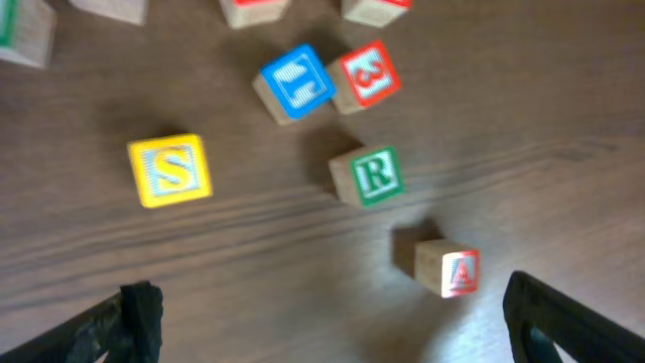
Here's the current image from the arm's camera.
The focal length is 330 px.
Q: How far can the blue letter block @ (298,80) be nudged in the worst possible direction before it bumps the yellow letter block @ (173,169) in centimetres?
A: 4cm
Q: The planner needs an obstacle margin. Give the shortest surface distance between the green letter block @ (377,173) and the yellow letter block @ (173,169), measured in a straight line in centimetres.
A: 8cm
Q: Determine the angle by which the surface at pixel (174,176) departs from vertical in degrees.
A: 88 degrees
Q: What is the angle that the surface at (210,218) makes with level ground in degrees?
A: 0 degrees
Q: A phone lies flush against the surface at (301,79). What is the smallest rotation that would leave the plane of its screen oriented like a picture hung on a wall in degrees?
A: 89 degrees
